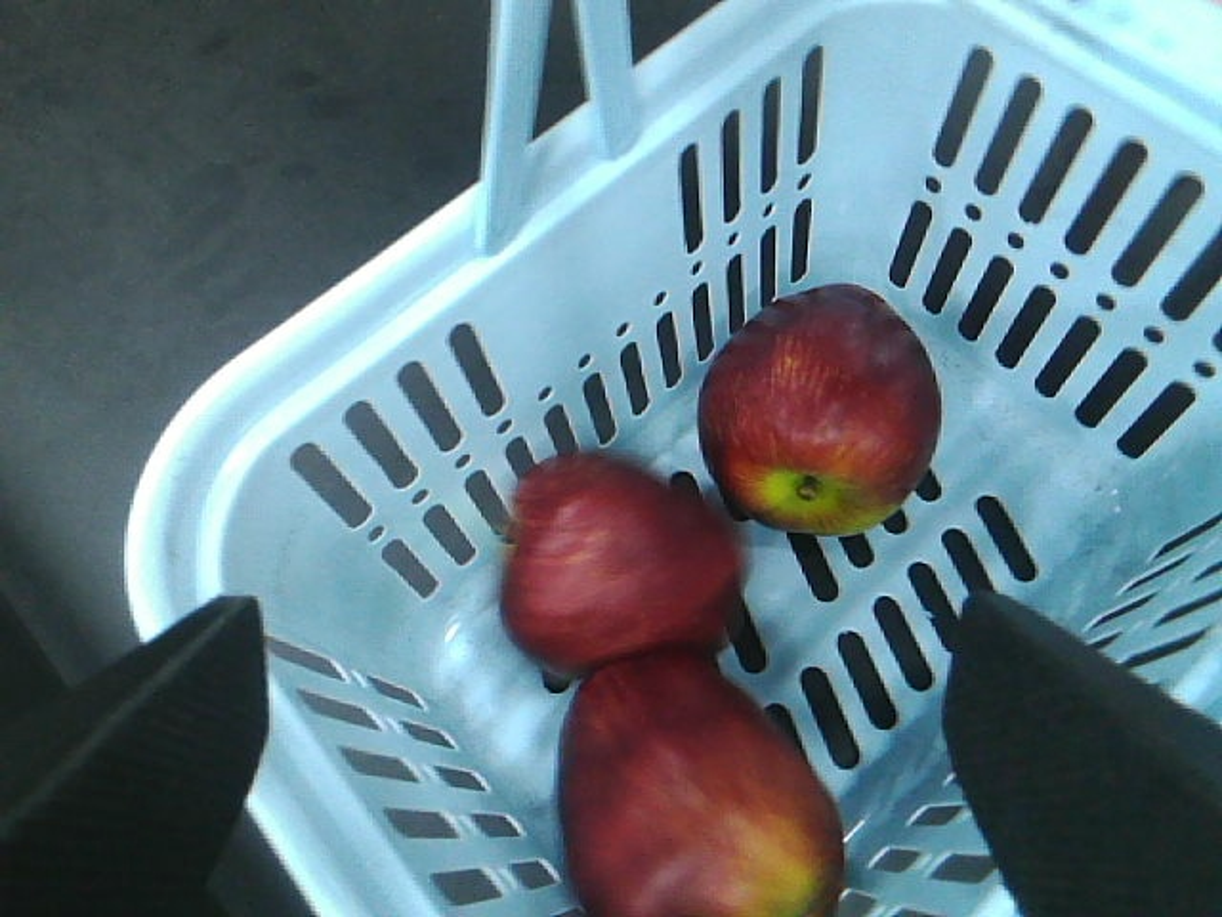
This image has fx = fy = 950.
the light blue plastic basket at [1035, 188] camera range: 291mm
